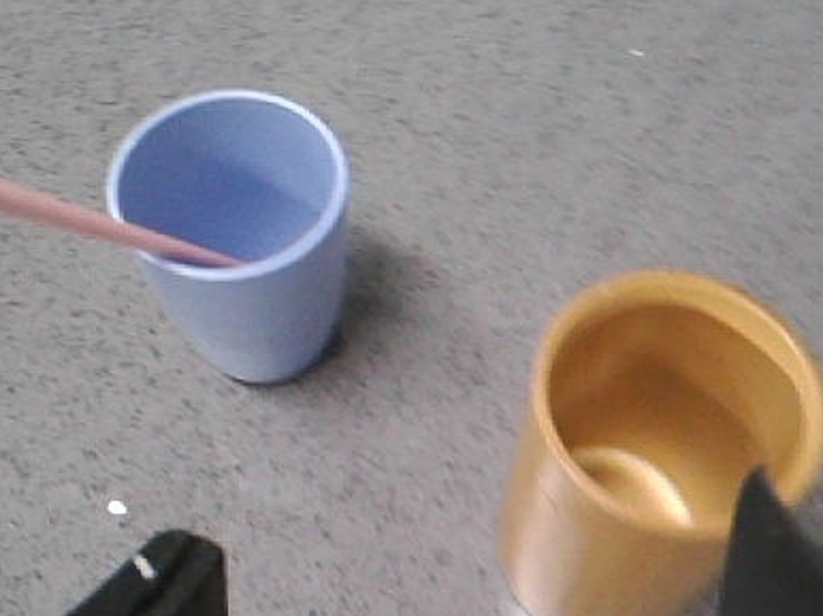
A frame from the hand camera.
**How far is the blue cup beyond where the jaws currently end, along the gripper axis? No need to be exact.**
Looks like 29 centimeters.

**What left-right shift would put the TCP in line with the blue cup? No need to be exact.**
9 centimeters left or so.

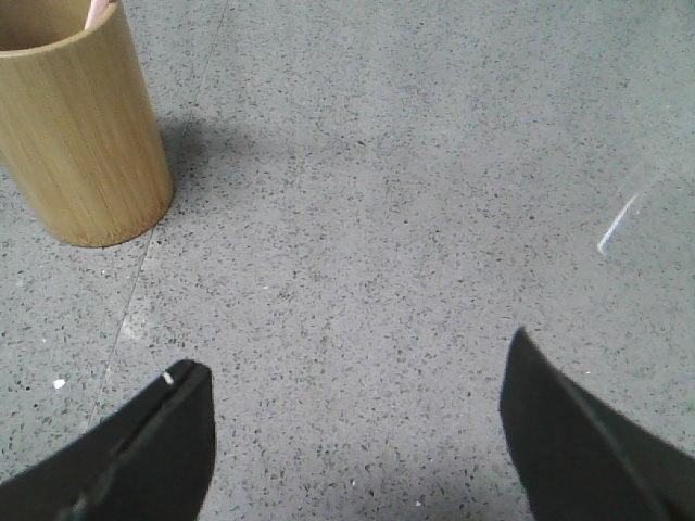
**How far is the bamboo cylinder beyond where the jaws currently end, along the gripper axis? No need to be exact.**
Looks like 15 centimeters.

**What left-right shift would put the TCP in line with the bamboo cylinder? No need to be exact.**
13 centimeters left or so.

